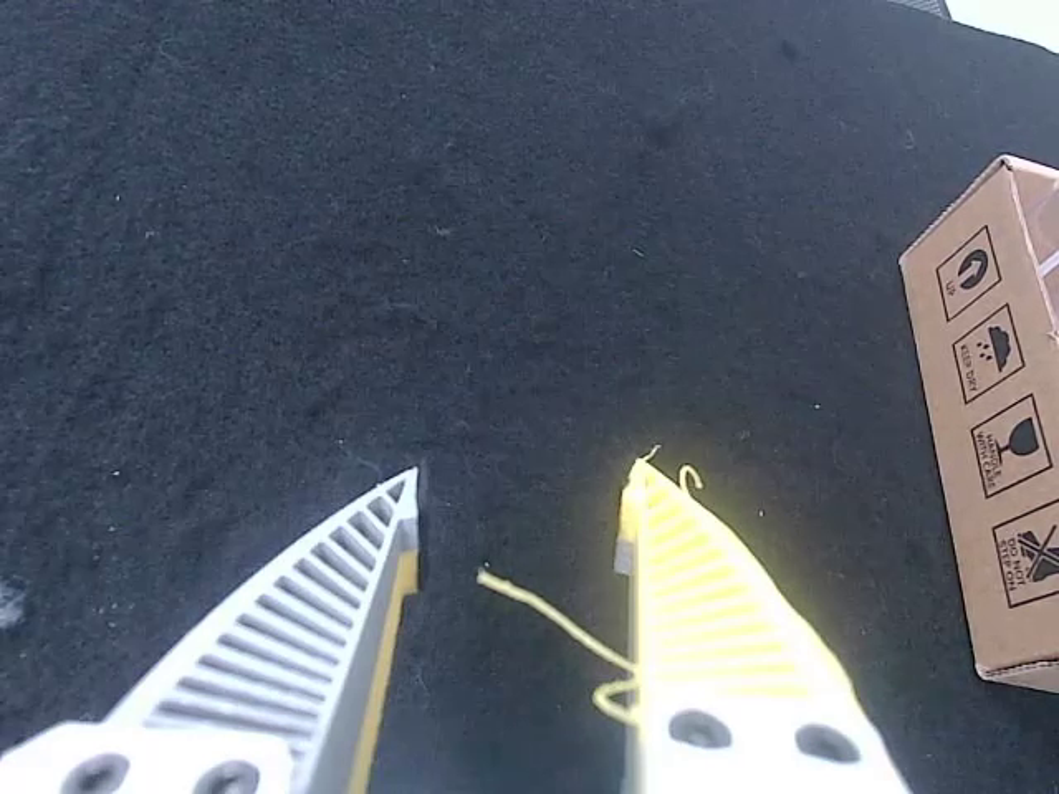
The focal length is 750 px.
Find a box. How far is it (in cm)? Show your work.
Position in the image: (980, 277)
Edge pixels: (979, 177), (979, 674)
Size in pixels = 674 - 177 = 497 px
Actual size ≈ 15.3 cm
Distance from the camera = focal length * actual size / size in pixels = 750 * 15.3 / 497 = 23.1 cm
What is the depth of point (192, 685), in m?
0.09
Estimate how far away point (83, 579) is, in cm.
16.8
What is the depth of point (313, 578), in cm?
10.5
